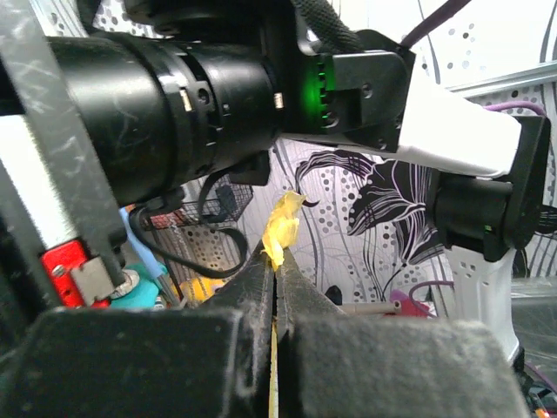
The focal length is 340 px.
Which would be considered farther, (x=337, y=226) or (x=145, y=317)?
(x=337, y=226)

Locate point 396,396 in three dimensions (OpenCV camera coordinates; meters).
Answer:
(0.011, 0.016, 0.030)

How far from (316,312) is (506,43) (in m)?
0.684

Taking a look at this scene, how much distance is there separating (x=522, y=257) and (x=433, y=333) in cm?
86.7

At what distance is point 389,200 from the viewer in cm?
74.5

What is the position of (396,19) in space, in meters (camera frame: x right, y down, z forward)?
(0.205, -0.338, 0.581)

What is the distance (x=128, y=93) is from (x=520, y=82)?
692 millimetres

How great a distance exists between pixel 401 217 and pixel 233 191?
1.245ft

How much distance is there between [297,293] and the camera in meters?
0.090

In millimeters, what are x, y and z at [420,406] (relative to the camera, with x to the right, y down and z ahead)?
(13, 17, 30)

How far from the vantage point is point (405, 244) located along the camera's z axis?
30.81 inches

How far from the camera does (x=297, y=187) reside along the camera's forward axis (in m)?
0.785

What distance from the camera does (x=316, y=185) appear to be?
0.772 m

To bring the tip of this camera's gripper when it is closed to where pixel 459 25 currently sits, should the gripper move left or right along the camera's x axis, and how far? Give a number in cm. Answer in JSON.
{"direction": "right", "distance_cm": 30.7}

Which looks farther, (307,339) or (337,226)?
(337,226)

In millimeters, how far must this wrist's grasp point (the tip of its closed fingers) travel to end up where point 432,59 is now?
601

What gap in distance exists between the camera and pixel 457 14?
0.557 m

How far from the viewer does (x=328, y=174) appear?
75.1 cm

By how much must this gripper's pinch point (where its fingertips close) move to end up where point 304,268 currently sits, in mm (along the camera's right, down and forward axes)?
(69, 126, 735)

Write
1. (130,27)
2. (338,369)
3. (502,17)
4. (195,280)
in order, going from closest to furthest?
(338,369), (502,17), (130,27), (195,280)

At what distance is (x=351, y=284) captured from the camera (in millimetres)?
869

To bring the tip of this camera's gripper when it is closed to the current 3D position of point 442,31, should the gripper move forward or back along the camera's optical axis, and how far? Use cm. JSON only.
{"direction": "forward", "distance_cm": 42.3}

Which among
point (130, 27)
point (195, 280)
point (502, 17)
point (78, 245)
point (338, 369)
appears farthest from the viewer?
point (195, 280)

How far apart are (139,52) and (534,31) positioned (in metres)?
0.677

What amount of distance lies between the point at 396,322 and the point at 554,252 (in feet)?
2.895

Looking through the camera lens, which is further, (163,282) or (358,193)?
(358,193)

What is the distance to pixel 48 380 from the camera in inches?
1.19
